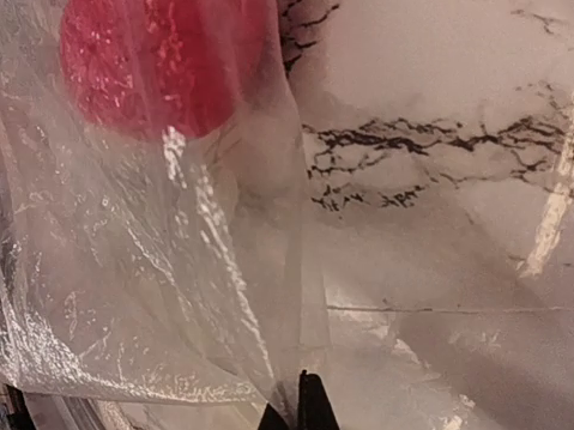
When the surface at [464, 42] and the surface at [98, 73] are compared by camera distance, the farther is the surface at [98, 73].
Looking through the camera, the surface at [291, 127] is about 12 centimeters away.
The camera is separated from the surface at [485, 300] by 9 centimeters.
The surface at [472, 258] has a depth from the camera of 9 centimeters.
The z-distance from the camera to the surface at [520, 88] is 8 centimeters.
The surface at [421, 120] sits 10 centimeters from the camera.
